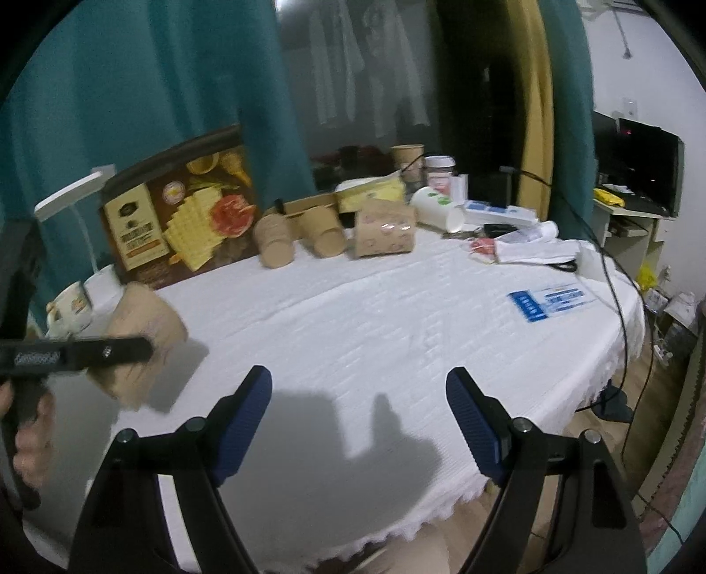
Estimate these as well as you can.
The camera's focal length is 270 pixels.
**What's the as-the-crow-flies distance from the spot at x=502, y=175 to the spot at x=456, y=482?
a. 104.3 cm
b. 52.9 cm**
b

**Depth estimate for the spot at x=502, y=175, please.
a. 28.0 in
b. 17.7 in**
b

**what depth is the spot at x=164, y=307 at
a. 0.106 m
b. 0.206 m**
b

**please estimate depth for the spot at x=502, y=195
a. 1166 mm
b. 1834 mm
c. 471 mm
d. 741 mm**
c

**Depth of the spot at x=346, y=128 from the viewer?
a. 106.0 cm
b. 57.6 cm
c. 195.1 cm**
a

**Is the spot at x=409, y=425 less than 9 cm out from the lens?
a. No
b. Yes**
a

